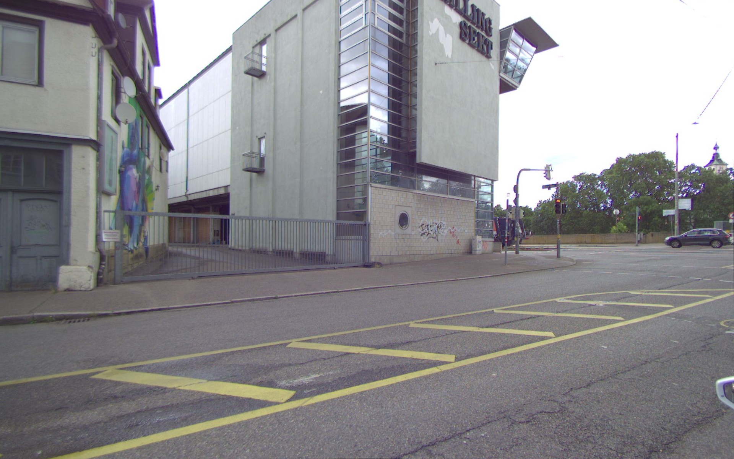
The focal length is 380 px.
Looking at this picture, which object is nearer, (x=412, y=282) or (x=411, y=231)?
(x=412, y=282)

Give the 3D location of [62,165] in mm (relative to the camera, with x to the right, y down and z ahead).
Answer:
(-7580, -1573, 9294)

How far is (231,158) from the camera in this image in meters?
27.3

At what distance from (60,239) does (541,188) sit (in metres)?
21.2

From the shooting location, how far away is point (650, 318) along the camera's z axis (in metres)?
6.44

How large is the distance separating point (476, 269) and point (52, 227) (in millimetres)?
13522

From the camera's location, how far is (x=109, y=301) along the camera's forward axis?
8.12m

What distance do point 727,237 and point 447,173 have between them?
27.1 metres

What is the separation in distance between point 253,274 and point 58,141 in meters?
6.03

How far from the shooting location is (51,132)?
913 cm

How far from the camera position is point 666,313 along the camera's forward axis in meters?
6.80

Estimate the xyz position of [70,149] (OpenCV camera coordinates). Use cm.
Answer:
(-743, -197, 933)

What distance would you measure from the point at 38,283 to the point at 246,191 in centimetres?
1678

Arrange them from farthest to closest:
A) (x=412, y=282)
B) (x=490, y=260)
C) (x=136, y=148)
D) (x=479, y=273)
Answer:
(x=490, y=260)
(x=136, y=148)
(x=479, y=273)
(x=412, y=282)

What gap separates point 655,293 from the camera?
28.7ft

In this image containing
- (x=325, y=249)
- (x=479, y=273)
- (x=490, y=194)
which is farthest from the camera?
(x=490, y=194)

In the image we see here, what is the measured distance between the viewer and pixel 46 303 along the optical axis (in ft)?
24.8

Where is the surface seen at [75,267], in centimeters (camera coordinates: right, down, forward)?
(-725, 83, 926)

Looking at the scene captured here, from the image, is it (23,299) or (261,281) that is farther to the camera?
(261,281)

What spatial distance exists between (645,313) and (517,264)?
967 centimetres

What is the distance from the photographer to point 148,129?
18.1 meters

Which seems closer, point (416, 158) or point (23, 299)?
point (23, 299)

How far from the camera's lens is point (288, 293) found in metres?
9.66
